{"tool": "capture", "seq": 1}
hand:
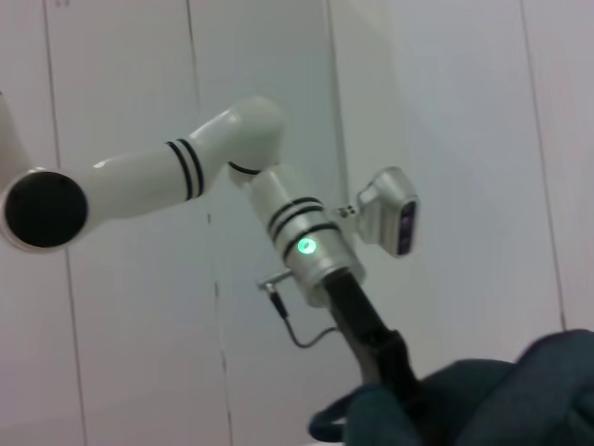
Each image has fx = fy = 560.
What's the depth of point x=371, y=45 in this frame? approx. 1.12 meters
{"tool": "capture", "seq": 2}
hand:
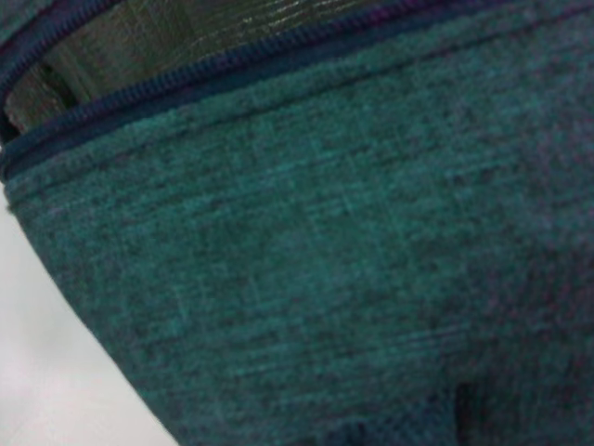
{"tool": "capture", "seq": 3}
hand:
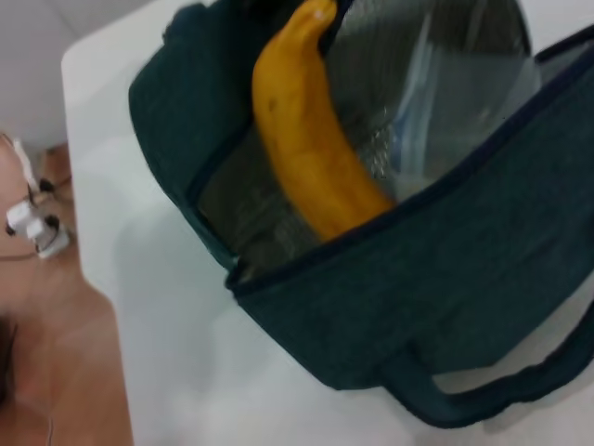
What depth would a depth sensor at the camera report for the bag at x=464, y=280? approx. 0.21 meters
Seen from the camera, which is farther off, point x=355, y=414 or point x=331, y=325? point x=355, y=414
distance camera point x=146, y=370 approx. 0.40 meters
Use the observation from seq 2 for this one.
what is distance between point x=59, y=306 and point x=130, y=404 approx. 0.06 meters
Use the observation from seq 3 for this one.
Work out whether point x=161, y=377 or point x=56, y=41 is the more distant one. point x=56, y=41
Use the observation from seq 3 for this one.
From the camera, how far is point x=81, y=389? approx. 1.26 meters
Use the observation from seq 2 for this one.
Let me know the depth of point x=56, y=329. approx. 0.26 meters
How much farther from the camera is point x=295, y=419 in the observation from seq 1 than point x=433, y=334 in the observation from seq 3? 1.24 meters
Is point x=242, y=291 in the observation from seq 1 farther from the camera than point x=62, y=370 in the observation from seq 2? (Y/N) Y
